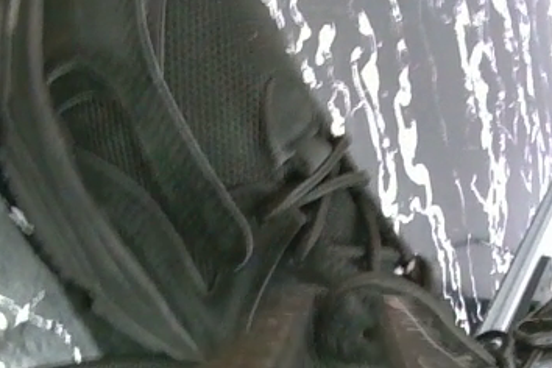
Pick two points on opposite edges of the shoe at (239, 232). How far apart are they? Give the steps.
True size ≈ 9.8 cm
Opposite edges: (100, 315), (354, 165)
Apparent size = √((354 - 100)² + (315 - 165)²) = 295 px
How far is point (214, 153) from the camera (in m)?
0.16
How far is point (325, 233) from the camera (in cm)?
17.5
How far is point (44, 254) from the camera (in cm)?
19.1
